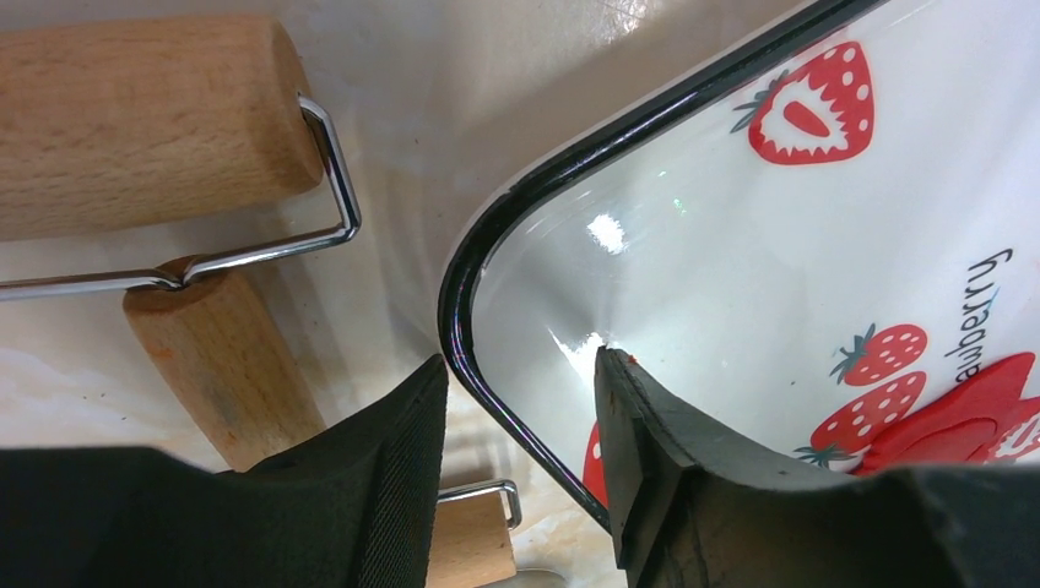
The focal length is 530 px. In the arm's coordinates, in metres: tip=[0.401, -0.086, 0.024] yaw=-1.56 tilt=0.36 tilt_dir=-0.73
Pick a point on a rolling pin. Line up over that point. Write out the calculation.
Rolling pin: at (157, 135)
Going straight down, the gripper lands at: (526, 355)
Gap right in the picture ≈ -0.059 m
Gap up in the picture ≈ 0.078 m
Picture right, in the arm's axes = (cos(yaw), sin(yaw)) = (cos(-1.56), sin(-1.56)) = (0.011, -1.000)
Picture up, in the arm's axes = (-sin(yaw), cos(yaw)) = (1.000, 0.011)
Move = gap right · picture right + gap up · picture up = -0.059 · (0.011, -1.000) + 0.078 · (1.000, 0.011) = (0.077, 0.060) m
Goal = tip + move = (0.401, -0.086) + (0.077, 0.060) = (0.478, -0.026) m
Distance to move = √(0.077² + 0.060²) = 0.098 m
Already lined up (within 0.02 m)? 0.098 ≥ 0.02, so no
